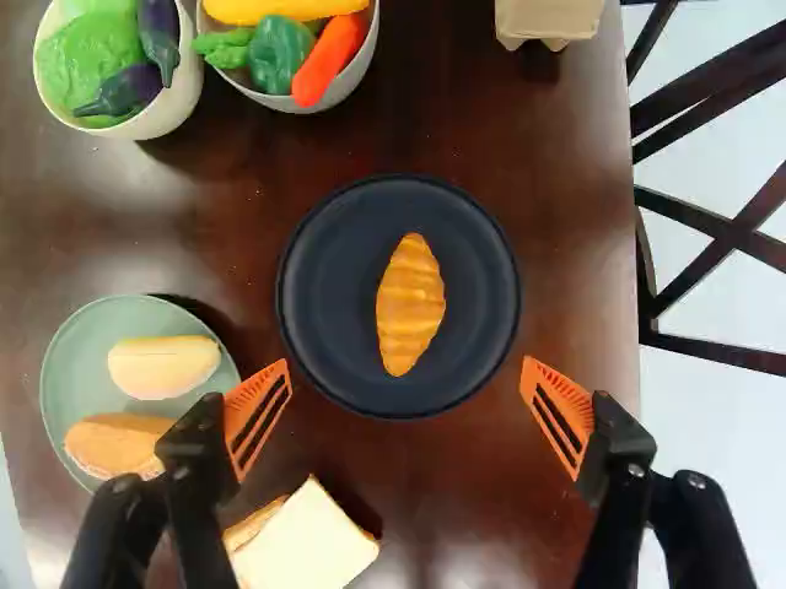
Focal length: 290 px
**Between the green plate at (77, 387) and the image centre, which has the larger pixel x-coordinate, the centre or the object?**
the centre

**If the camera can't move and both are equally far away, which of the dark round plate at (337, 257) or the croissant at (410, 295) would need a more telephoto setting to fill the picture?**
the croissant

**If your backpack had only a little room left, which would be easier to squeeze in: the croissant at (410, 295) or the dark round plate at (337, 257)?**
the croissant

